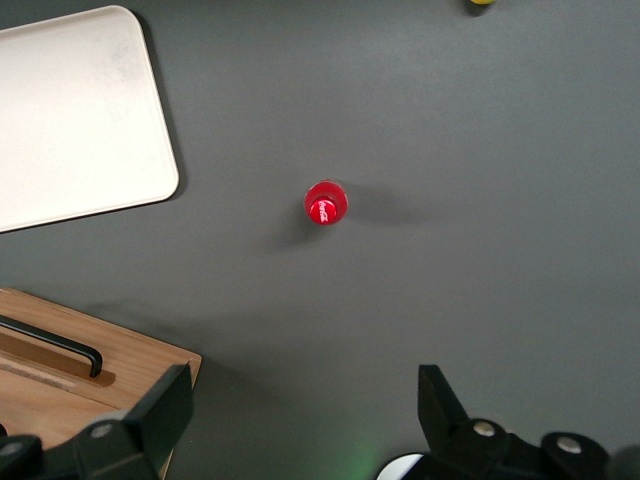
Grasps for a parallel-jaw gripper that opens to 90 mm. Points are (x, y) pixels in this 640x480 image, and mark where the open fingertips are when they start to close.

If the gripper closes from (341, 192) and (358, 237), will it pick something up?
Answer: No

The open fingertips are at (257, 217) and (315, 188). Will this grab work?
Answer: No

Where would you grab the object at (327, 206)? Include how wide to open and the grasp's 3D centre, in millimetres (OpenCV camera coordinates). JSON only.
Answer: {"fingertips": [[293, 196], [359, 209]], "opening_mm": 77, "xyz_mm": [2, -43, 440]}

